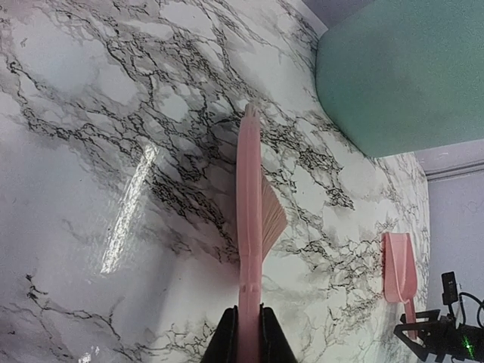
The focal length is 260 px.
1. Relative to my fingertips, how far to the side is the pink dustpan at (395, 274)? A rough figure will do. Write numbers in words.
twenty-four centimetres right
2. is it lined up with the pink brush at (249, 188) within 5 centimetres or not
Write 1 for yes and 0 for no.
1
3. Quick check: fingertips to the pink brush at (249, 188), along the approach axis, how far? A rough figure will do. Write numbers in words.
four centimetres
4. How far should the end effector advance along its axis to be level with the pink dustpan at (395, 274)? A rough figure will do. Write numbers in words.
nineteen centimetres
